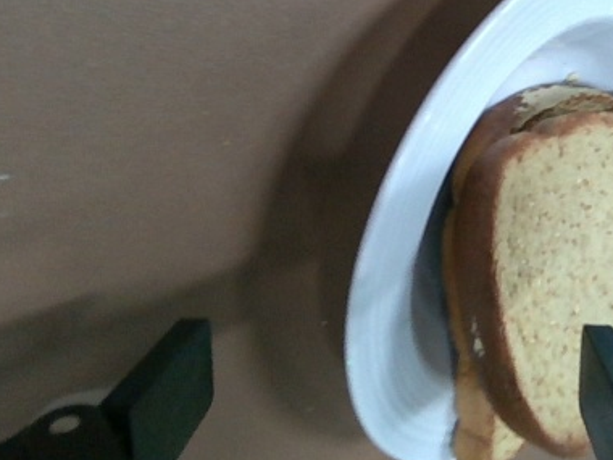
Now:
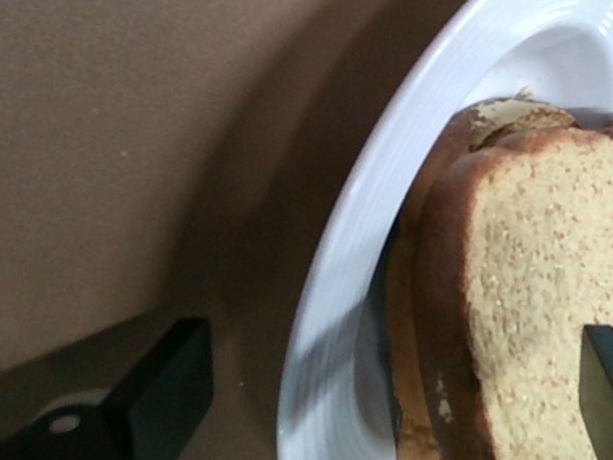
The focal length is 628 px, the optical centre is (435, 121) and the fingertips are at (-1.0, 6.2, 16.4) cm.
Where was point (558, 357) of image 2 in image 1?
[582, 309]
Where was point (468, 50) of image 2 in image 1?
[500, 47]
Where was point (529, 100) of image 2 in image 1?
[573, 86]
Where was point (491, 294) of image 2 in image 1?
[517, 254]
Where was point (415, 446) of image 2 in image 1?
[469, 382]
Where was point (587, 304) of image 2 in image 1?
out of view
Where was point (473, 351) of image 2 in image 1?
[499, 299]
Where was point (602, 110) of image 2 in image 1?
out of view
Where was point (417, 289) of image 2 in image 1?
[457, 248]
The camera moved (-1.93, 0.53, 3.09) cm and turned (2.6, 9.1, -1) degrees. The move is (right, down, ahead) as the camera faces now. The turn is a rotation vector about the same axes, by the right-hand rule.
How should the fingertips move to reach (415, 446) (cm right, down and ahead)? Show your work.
Match in image 1: (469, 382)
Lens distortion: small
With the camera's turn undone = (469, 382) rotated by (-2.6, -9.1, 1) degrees = (364, 417)
Shift in x = 364 - 415 = -51 px
Pixels from centre = 364 - 435 = -71 px
Depth = (focal length * move right - pixels from centre * move ahead) / shift = (628 * (-1.93) - (-71) * 3.09) / (-51) = (-1212.04 - (-219.39)) / (-51) = -992.65 / (-51) = 19.5 cm
Right of the camera = (x - centre x) * depth / focal length = (415 - 435) * 19.5 / 628 = -0.6 cm
Down from the camera = (y - centre y) * depth / focal length = (446 - 121) * 19.5 / 628 = 10.1 cm
Offset = (right, down, depth) - fingertips = (-0.6, 10.1, 19.5) - (-1.0, 6.2, 16.4) = (0.4, 3.9, 3.1) cm
Would closing now pinch that exact spot? no
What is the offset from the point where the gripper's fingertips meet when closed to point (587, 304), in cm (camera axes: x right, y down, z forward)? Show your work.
Match in image 1: out of view, so can't triangulate
Depth by eye ~ 20.0 cm
Right of the camera = (x - centre x) * depth / focal length = (587 - 435) * 20.0 / 628 = 4.8 cm
Down from the camera = (y - centre y) * depth / focal length = (304 - 121) * 20.0 / 628 = 5.8 cm
Offset = (right, down, depth) - fingertips = (4.8, 5.8, 20.0) - (-1.0, 6.2, 16.4) = (5.8, -0.4, 3.6) cm
Would closing now pinch that exact spot? no
